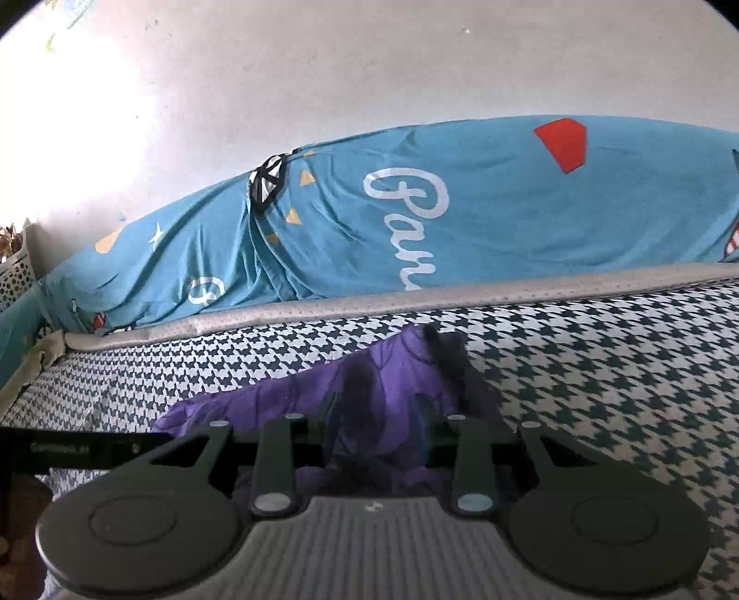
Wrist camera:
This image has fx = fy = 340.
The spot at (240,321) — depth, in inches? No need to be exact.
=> I'd estimate 15 inches.
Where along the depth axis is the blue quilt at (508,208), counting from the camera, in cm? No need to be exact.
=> It's roughly 30 centimetres from the lens.
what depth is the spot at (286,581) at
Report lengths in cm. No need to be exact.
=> Somewhere near 4 centimetres.
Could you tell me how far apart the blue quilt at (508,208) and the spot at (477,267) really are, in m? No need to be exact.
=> About 0.07 metres apart.
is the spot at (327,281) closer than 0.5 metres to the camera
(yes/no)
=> yes
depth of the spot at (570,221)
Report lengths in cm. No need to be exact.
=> Somewhere near 29 centimetres.
